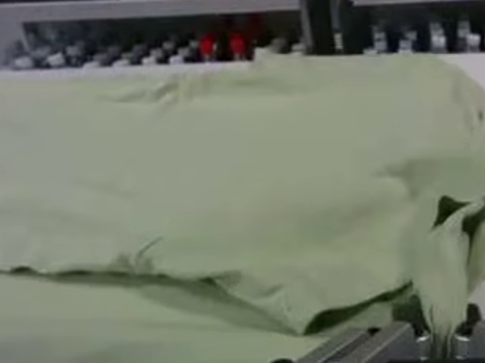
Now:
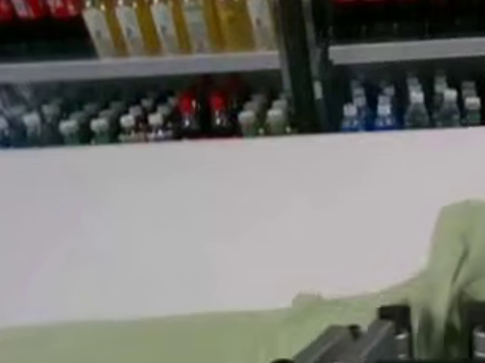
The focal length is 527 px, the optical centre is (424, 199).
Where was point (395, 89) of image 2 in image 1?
[417, 34]
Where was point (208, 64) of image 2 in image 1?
[227, 4]
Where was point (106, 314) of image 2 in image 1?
[101, 215]
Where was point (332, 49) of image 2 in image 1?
out of view
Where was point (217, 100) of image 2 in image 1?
[238, 43]
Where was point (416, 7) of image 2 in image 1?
out of view
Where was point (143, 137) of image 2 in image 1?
hidden
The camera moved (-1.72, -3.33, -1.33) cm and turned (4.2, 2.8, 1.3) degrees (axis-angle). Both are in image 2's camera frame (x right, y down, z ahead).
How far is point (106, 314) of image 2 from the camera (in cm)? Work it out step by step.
Same point in image 1: (101, 215)
Lens distortion: small
Corrected for the turn = (101, 215) rotated by (-4.2, -2.8, -1.3) degrees = (63, 263)
Disparity in y = 263 - 314 = -51 px
Pixels from centre = 263 - 199 = 64 px
Depth = (focal length × move down - pixels from centre × move ahead) / disparity = (527 × (-3.33) - 64 × (-1.33)) / (-51) = (-1754.91 - (-85.12)) / (-51) = -1669.79 / (-51) = 32.7 cm
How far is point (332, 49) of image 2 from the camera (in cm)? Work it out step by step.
Same point in image 1: out of view, so can't triangulate
Estimated depth ≈ 119.0 cm
